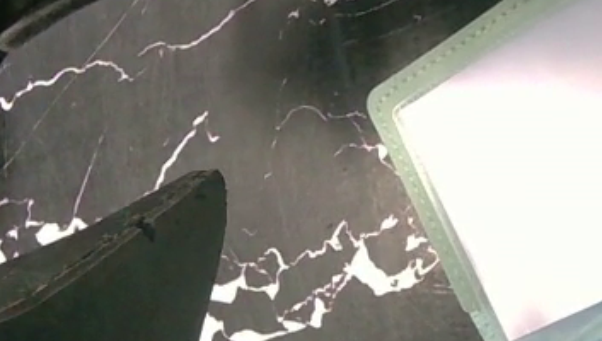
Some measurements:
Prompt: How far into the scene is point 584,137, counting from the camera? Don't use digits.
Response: Fifteen centimetres

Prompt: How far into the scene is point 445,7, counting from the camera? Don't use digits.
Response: Eighteen centimetres

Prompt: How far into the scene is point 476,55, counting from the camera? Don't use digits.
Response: Seventeen centimetres

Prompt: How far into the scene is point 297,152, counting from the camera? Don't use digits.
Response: Twenty-one centimetres

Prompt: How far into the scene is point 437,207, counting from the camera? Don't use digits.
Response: Eighteen centimetres

